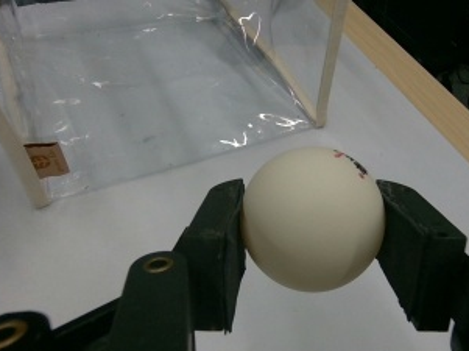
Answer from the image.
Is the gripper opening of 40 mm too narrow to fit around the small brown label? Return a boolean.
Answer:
false
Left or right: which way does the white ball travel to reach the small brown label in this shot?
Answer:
left
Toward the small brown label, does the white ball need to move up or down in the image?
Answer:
up
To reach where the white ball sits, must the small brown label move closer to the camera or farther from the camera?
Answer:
closer
